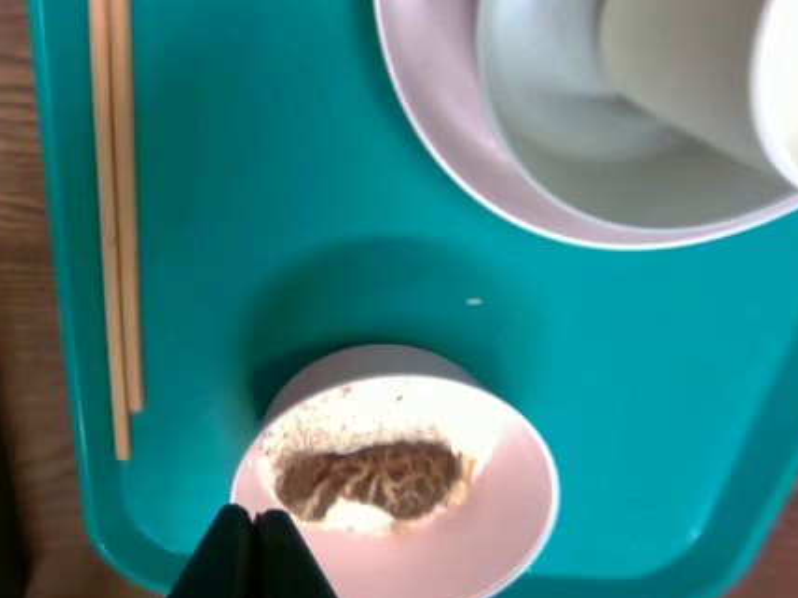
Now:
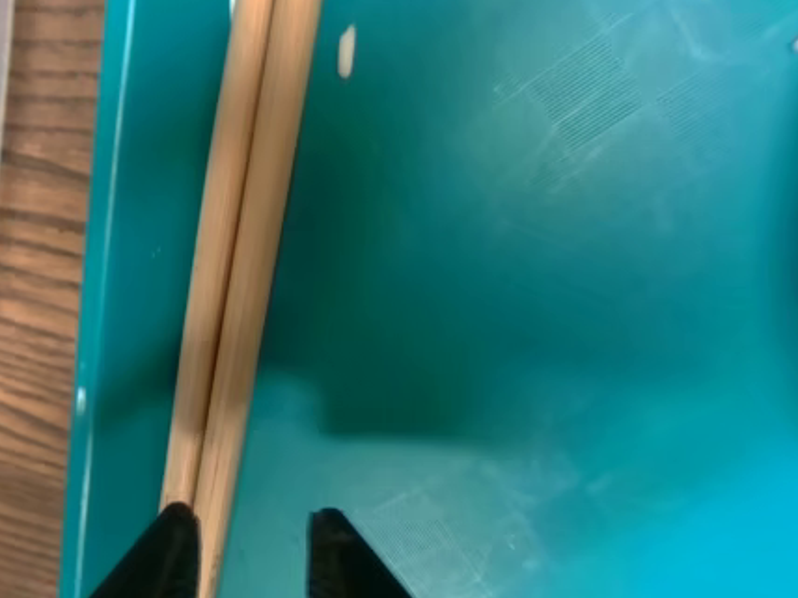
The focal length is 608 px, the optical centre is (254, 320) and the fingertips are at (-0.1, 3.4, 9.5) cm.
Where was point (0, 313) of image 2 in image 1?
out of view
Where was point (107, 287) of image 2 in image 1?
[53, 116]
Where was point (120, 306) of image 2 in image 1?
[61, 124]
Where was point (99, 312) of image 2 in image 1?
[52, 127]
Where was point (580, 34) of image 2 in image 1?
out of view
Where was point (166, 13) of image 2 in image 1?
out of view
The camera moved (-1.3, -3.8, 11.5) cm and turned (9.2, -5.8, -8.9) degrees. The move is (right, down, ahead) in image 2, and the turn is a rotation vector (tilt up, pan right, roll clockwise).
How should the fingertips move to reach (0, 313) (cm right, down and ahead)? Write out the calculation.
Match in image 1: out of view, so can't triangulate
Depth: about 12.6 cm
Right of the camera = (x - centre x) * depth / focal length = (0 - 254) * 12.6 / 608 = -5.3 cm
Down from the camera = (y - centre y) * depth / focal length = (313 - 320) * 12.6 / 608 = -0.1 cm
Offset = (right, down, depth) - fingertips = (-5.3, -0.1, 12.6) - (-0.1, 3.4, 9.5) = (-5.2, -3.5, 3.1) cm
Between the fingers? no
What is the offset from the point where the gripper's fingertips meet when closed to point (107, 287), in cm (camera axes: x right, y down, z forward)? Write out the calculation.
Match in image 1: (53, 116)
Lens distortion: small
Corrected for the turn = (53, 116) rotated by (-9.2, 5.8, 8.9) degrees = (150, 201)
Shift in y = 201 - 287 = -86 px
Pixels from centre = 201 - 320 = -119 px
Depth = (focal length * move down - pixels from centre * move ahead) / shift = (608 * (-3.8) - (-119) * 11.5) / (-86) = (-2310.4 - (-1368.5)) / (-86) = -941.9 / (-86) = 11.0 cm
Right of the camera = (x - centre x) * depth / focal length = (107 - 254) * 11.0 / 608 = -2.7 cm
Down from the camera = (y - centre y) * depth / focal length = (287 - 320) * 11.0 / 608 = -0.6 cm
Offset = (right, down, depth) - fingertips = (-2.7, -0.6, 11.0) - (-0.1, 3.4, 9.5) = (-2.6, -4.0, 1.5) cm
Between the fingers? no
